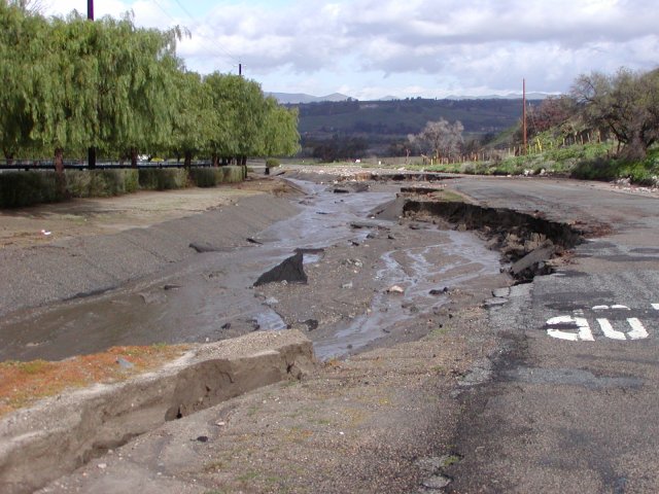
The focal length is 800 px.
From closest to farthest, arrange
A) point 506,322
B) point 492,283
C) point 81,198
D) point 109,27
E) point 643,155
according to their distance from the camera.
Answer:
1. point 506,322
2. point 492,283
3. point 109,27
4. point 81,198
5. point 643,155

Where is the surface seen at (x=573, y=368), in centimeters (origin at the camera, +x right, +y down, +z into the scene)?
(236, 118, 775)

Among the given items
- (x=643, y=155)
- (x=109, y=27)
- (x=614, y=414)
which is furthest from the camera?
(x=643, y=155)

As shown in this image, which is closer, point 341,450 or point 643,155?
point 341,450

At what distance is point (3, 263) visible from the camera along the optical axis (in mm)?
14938

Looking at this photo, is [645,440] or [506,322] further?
[506,322]

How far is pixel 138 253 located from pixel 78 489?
48.6 ft

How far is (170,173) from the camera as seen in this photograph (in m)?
39.8

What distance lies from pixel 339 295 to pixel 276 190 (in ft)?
109

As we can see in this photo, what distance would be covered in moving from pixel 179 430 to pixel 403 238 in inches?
835

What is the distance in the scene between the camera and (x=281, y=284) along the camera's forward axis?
16.8 metres

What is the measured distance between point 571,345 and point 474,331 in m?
1.48

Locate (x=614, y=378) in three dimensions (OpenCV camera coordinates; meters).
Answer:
(2.60, 1.20, 7.32)

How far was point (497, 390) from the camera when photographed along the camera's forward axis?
23.1 ft

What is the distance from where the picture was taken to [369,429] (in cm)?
618

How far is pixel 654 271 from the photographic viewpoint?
13.7 meters

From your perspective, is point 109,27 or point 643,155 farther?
point 643,155

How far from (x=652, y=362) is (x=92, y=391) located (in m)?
5.29

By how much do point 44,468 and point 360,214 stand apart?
1331 inches

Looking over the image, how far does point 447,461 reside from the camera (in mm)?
5426

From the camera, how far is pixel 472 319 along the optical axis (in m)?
11.0

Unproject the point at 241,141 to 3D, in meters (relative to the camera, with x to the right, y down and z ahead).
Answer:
(-5.73, -6.87, 52.06)

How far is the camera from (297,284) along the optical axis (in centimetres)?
1681
